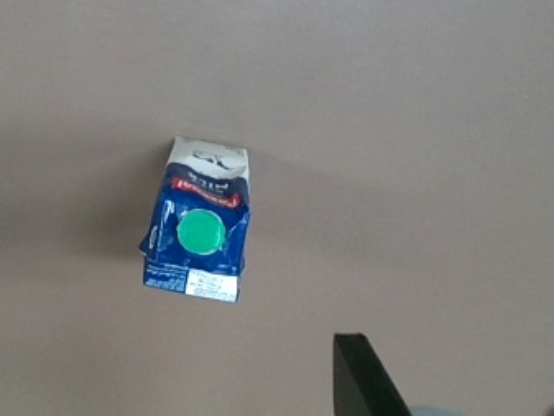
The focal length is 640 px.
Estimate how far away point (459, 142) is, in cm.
65.2
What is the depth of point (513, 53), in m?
0.64
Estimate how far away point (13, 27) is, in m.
0.65
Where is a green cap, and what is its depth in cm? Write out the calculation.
Pixel: (201, 227)
Endpoints: (179, 221), (222, 242)
Size in the image = √((222 − 179)² + (242 − 221)²) = 48 px
Real size ≈ 3.5 cm
Depth = focal length × real size ÷ size in the image = 640 × 3.5 ÷ 48 = 46.7 cm
